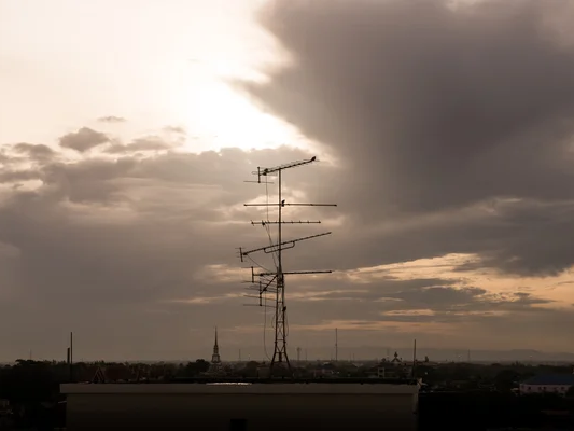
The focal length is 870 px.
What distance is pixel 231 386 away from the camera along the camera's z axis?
23.4 meters

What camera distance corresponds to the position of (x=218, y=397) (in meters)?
23.5

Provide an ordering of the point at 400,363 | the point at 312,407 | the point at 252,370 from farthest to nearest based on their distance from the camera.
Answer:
1. the point at 400,363
2. the point at 252,370
3. the point at 312,407

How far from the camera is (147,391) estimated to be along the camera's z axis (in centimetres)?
2393

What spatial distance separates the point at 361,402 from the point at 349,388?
1.57 ft

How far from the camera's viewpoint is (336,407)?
23.0m

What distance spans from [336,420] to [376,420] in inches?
41.4

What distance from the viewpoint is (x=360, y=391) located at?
2301 cm

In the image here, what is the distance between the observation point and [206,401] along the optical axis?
23504mm

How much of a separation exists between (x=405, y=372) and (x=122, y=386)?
2188 cm

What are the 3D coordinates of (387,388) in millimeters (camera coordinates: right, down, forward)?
(2675, 4617, 23281)

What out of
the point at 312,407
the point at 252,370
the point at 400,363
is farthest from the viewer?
the point at 400,363

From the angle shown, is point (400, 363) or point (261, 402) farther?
point (400, 363)

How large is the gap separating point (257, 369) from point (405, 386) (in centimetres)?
1167

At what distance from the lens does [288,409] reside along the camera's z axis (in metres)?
23.1

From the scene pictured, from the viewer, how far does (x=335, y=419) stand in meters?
23.0

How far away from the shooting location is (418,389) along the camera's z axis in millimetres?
24677

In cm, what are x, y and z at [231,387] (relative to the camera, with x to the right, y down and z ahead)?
(-150, 461, 2335)

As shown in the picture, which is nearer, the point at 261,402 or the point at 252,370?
the point at 261,402

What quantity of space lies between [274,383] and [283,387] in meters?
2.99

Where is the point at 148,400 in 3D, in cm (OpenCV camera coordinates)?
(-381, 506, 2384)

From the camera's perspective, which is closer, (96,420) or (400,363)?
(96,420)

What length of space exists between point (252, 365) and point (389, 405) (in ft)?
47.6
